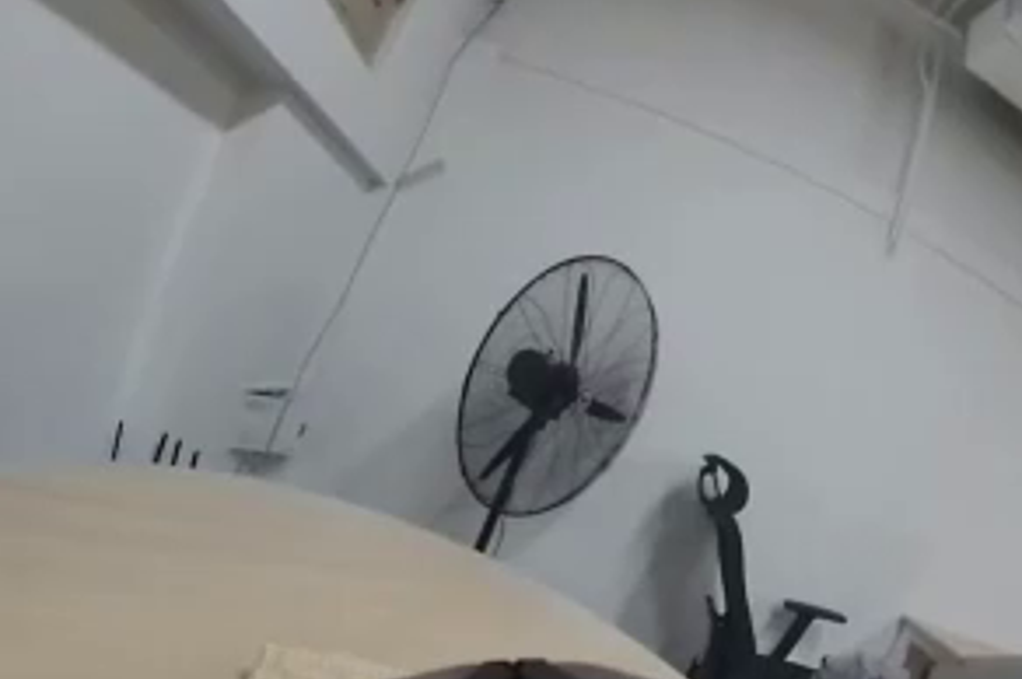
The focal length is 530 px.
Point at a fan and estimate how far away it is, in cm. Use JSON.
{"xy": [554, 390], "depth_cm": 143.9}
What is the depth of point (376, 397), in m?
1.847
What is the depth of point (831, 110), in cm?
168.3
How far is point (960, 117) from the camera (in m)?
1.618
